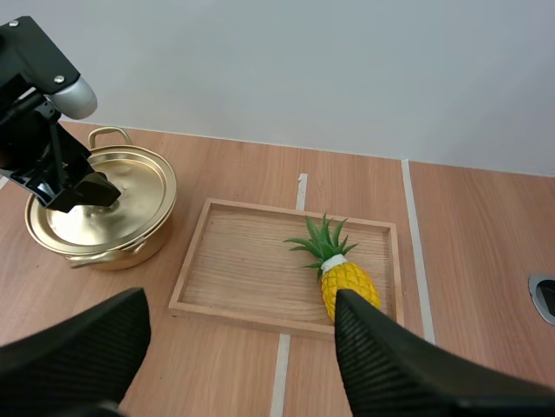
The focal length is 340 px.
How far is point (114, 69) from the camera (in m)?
0.486
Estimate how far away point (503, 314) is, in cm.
40.1
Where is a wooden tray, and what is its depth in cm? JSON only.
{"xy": [241, 278], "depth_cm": 40.9}
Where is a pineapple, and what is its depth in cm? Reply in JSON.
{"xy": [340, 274], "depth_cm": 35.7}
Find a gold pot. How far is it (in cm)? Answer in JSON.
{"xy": [116, 236], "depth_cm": 36.5}
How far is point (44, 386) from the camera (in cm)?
6.6
